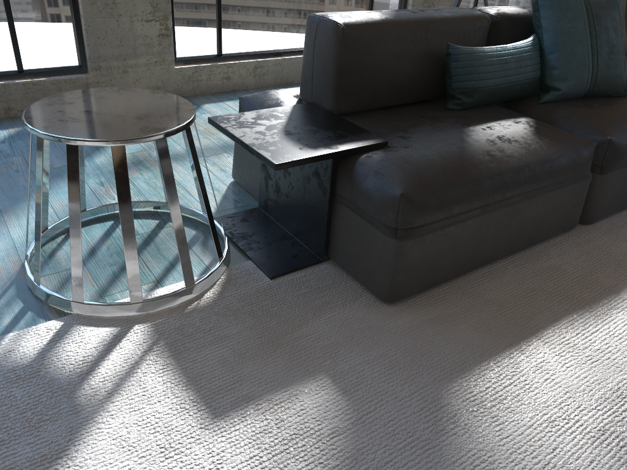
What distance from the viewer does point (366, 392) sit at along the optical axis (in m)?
1.30

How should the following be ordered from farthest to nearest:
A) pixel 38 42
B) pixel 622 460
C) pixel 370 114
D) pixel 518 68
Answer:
pixel 38 42
pixel 518 68
pixel 370 114
pixel 622 460

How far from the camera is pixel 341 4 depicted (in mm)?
3601

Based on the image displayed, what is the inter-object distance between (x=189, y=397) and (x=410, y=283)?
703 mm

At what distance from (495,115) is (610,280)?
695 mm

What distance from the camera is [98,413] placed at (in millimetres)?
1200

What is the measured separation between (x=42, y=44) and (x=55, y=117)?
1.59 meters

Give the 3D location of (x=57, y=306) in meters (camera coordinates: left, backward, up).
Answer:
(0.70, -1.49, -0.20)

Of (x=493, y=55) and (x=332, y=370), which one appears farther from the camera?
(x=493, y=55)

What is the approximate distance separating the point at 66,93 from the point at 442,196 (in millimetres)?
1132

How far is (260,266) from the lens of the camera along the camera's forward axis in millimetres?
1717

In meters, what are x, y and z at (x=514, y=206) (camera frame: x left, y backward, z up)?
(-0.65, -1.75, 0.09)

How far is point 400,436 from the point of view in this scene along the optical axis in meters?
1.20

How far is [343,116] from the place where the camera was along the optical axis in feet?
6.38

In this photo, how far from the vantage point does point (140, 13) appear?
2.84m

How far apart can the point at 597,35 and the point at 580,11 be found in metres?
0.12

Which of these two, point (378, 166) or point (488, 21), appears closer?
point (378, 166)

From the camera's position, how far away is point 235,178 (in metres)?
2.21

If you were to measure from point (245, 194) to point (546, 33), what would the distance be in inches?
54.2

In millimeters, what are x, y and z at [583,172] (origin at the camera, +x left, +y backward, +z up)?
(-949, -1911, 219)

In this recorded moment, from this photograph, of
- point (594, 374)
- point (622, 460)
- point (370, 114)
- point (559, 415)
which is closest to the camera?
point (622, 460)

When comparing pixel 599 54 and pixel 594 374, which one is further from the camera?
pixel 599 54

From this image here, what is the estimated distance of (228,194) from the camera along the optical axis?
2.16 meters
